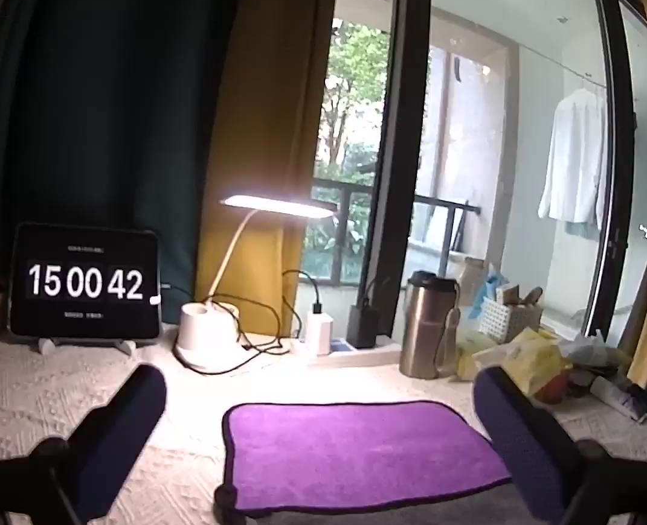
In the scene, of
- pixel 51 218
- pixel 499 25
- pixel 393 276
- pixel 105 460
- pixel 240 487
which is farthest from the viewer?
pixel 499 25

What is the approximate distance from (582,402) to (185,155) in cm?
75.9

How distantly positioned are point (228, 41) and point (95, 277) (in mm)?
423

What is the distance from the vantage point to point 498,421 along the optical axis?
9.2cm

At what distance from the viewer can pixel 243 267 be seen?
0.572 metres

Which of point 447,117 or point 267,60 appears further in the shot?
point 447,117

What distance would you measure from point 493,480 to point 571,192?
1.886 metres

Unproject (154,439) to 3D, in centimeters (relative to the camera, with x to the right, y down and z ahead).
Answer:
(-16.9, 17.9, 31.5)

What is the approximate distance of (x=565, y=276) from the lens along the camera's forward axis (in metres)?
2.213

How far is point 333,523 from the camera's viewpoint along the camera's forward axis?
239 mm

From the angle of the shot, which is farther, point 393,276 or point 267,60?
point 393,276

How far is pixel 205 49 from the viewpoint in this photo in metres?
0.491

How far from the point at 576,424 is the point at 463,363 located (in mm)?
218

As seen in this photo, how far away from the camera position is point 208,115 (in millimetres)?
529

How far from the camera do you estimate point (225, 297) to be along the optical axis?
0.580 meters

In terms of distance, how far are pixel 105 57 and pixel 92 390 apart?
20.10 inches

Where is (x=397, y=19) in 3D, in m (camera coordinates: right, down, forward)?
(0.172, -0.561, 0.707)

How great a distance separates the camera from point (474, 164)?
7.911ft

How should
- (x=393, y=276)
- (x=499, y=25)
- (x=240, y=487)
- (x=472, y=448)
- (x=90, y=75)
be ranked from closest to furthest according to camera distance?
1. (x=240, y=487)
2. (x=472, y=448)
3. (x=90, y=75)
4. (x=393, y=276)
5. (x=499, y=25)

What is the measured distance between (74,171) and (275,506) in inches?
22.52

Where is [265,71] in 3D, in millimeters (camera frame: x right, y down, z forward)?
(-87, -290, 505)

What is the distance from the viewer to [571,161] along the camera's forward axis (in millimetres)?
1645

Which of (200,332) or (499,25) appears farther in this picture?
(499,25)
